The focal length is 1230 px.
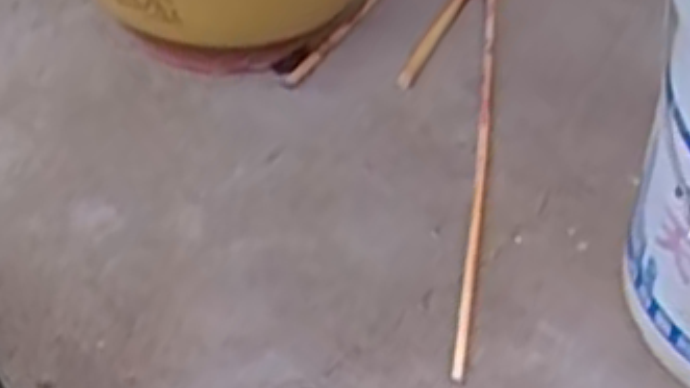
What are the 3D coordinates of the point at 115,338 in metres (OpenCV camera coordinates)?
(-0.184, 0.116, 0.983)

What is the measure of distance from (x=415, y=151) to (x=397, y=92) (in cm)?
6.6

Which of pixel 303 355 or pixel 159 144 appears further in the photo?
pixel 159 144

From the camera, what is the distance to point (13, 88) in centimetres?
116.3

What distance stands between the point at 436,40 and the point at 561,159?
0.607 ft

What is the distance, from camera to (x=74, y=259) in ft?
3.386

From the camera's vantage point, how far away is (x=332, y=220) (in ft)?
3.465

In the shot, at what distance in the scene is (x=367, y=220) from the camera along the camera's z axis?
105.8 centimetres

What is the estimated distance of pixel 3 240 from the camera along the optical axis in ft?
3.422

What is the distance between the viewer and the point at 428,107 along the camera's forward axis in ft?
3.714

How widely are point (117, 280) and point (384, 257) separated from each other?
0.223 m

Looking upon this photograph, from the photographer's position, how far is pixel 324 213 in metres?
1.054

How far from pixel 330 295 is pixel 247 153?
168mm

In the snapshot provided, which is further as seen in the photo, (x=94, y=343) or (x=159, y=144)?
(x=159, y=144)

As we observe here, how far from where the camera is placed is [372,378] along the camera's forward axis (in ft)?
3.170

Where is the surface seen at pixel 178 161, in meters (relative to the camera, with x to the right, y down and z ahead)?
(-0.147, -0.028, 1.086)

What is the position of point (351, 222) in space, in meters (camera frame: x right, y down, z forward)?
(0.005, 0.024, 1.056)

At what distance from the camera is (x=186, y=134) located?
3.618ft

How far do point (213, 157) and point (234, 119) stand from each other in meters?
0.050

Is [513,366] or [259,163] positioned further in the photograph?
[259,163]

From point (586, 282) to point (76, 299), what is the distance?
0.415 m
